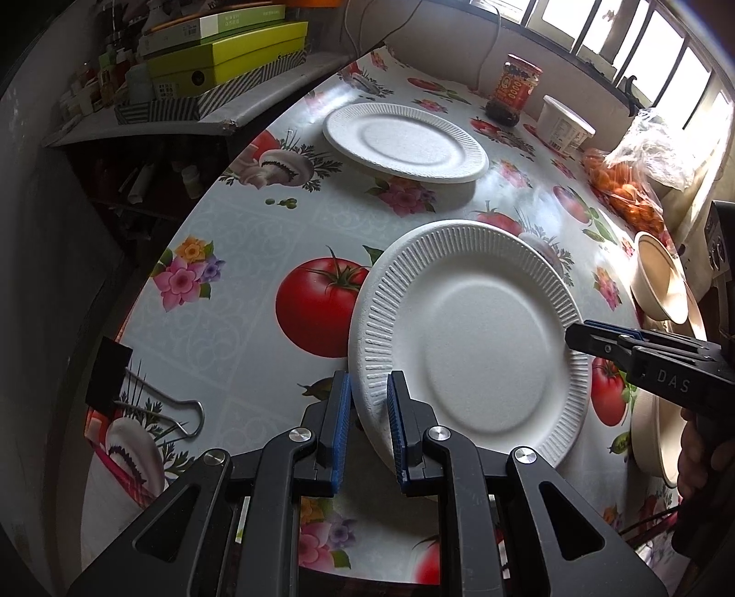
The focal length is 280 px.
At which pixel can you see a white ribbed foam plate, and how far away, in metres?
(473, 340), 0.156 metres

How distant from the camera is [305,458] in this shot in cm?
7.2

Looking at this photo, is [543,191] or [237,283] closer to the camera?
[237,283]

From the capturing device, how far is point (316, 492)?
0.07m

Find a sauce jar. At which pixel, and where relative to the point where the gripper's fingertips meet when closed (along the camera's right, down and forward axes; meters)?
(515, 87), offset (0.246, -0.397, 0.176)

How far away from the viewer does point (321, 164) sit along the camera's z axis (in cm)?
22.9

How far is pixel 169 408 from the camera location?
12.5 cm

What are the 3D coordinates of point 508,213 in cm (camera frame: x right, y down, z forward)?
(14.0, -9.3, 24.1)

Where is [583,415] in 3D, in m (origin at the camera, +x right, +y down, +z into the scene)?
(0.142, 0.070, 0.133)

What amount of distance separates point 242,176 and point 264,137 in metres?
0.06

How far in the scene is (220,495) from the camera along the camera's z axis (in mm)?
53

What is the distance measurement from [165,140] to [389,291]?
83.8 cm

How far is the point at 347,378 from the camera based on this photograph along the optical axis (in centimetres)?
11.7

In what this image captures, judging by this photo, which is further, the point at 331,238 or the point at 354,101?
the point at 354,101

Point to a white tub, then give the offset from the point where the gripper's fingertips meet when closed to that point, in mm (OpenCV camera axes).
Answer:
(562,126), offset (353, -360, 202)

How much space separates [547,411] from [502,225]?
0.17 m

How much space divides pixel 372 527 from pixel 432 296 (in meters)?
0.13

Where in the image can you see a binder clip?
(110, 381)

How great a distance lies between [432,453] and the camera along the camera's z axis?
0.07 m

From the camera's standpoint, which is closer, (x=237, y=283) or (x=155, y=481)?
(x=155, y=481)

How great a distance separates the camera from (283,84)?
33.5 centimetres
